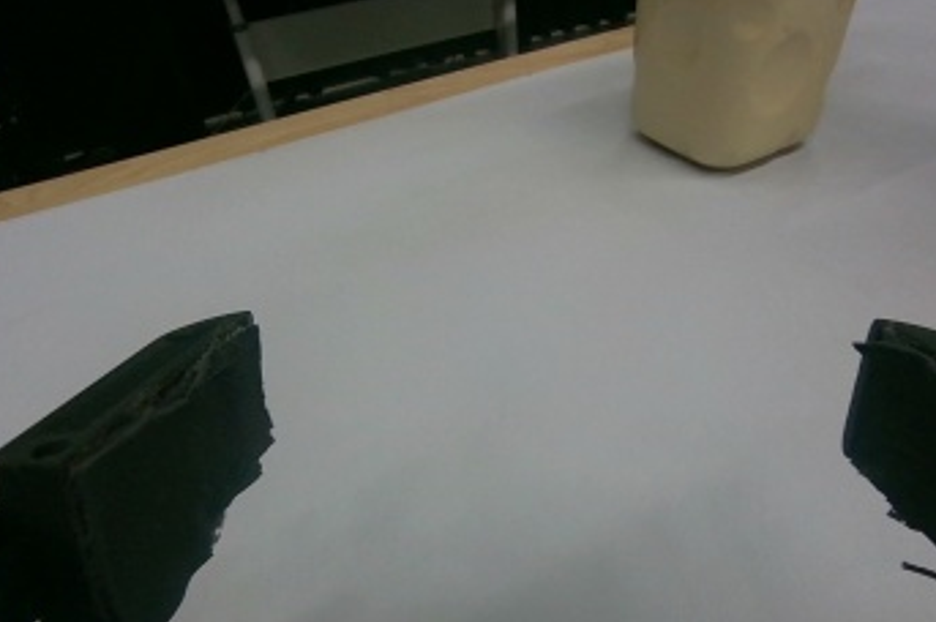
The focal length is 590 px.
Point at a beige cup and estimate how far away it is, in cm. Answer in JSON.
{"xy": [738, 47], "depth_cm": 26.7}
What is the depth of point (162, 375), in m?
0.070
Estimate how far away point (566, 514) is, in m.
0.173
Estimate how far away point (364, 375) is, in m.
0.220
